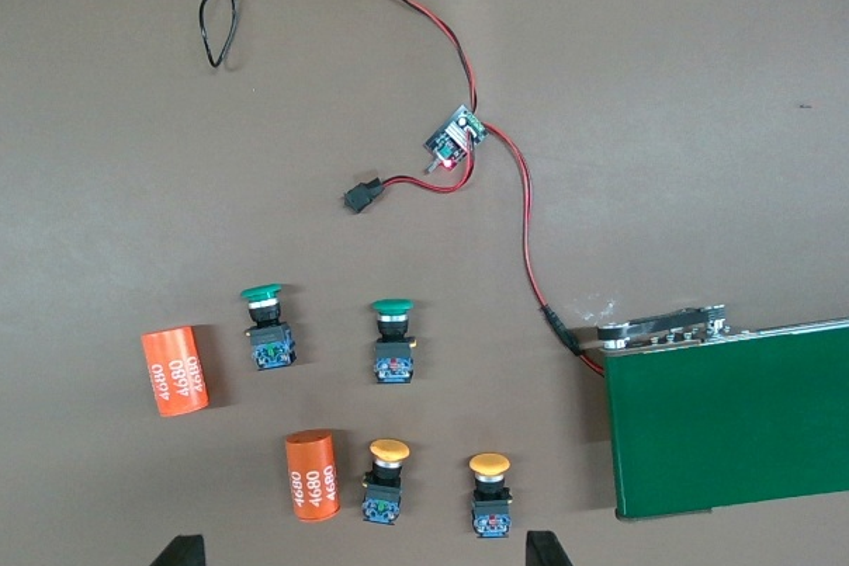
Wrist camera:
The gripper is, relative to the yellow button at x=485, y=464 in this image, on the left.
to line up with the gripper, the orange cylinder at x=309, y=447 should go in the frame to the right.
